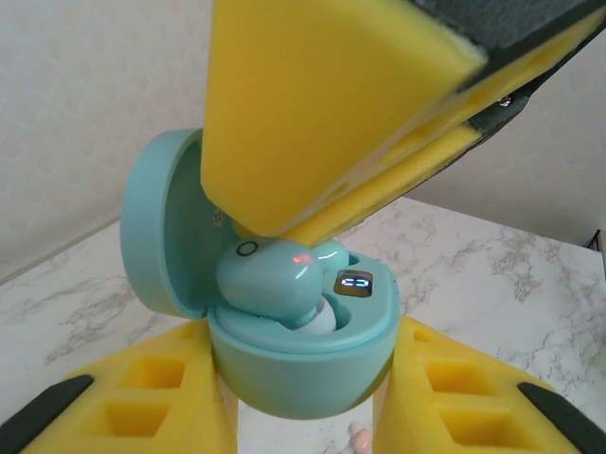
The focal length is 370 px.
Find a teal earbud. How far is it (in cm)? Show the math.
Location: (270, 279)
Opposite edges: (217, 277), (321, 284)
Apparent size = sqrt((321 - 217)^2 + (284 - 277)^2) = 104 px
Physical size ≈ 2.1 cm
Distance from the camera = focal length * physical size / apparent size = 370 * 2.1 / 104 = 7.5 cm
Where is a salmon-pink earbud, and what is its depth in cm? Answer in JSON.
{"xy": [360, 437], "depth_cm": 33.2}
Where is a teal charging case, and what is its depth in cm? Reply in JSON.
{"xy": [312, 374], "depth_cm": 6.7}
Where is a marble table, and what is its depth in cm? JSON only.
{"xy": [492, 274], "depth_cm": 53.0}
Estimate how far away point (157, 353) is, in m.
0.074
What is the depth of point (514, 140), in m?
0.631
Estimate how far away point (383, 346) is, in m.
0.070
